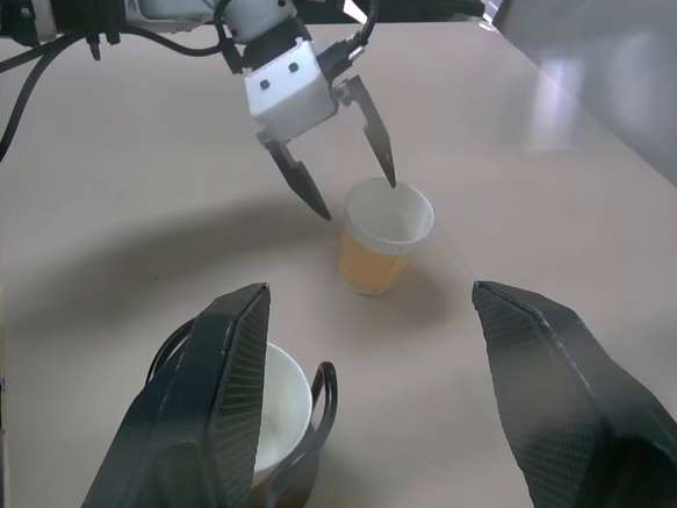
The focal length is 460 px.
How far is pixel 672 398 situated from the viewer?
394 mm

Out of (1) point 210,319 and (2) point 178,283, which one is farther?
(2) point 178,283

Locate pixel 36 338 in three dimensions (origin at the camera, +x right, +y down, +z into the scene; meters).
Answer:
(-0.213, 0.060, 0.315)

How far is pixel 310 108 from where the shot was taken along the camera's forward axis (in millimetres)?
290

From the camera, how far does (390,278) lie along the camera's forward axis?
0.376m

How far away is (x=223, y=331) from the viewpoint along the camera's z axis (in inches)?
2.92

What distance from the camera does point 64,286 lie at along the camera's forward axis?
344 millimetres

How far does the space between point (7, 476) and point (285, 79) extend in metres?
0.290

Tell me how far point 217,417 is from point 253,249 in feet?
1.112

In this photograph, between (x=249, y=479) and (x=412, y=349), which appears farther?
(x=412, y=349)

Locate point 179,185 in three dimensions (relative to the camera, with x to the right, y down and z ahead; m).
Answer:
(-0.149, -0.064, 0.426)

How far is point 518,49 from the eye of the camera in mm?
830

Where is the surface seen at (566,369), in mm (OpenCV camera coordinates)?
(33, 17, 68)

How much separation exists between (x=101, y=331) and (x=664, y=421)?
13.57 inches

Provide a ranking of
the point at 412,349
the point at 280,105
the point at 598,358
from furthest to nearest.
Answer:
1. the point at 412,349
2. the point at 280,105
3. the point at 598,358

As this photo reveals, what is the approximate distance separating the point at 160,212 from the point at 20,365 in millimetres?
162

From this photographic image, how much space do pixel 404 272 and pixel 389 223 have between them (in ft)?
0.190

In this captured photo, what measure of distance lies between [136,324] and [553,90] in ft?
2.346

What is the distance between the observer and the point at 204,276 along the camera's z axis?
1.217 feet

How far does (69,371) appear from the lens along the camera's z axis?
0.307 metres

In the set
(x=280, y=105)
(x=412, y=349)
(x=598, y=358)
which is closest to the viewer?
(x=598, y=358)

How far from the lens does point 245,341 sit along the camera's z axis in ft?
0.255

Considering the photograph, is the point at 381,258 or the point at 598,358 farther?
the point at 381,258
